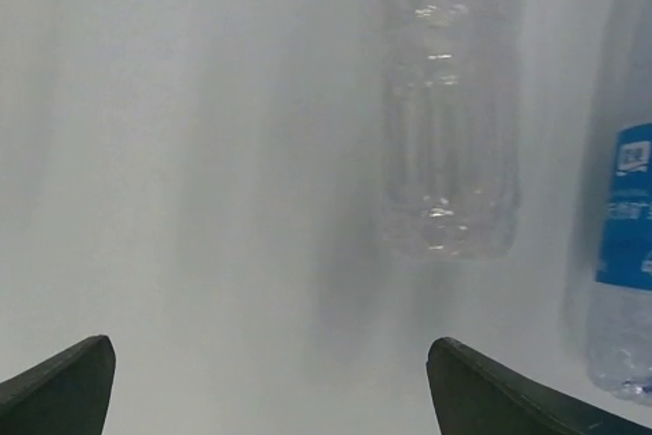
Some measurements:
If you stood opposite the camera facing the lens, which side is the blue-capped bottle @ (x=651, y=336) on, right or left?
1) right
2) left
2
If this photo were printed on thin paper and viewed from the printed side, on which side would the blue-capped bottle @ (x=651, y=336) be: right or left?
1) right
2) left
1
